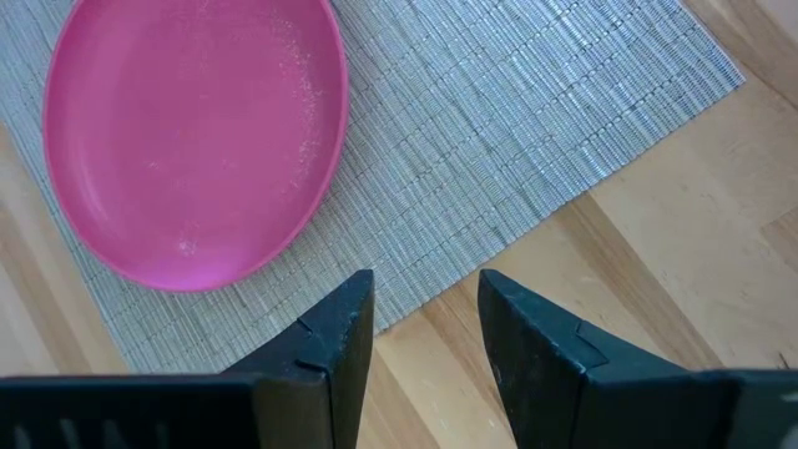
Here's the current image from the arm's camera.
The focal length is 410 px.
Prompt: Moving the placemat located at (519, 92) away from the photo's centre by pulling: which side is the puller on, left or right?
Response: right

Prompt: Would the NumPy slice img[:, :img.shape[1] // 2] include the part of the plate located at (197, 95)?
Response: yes

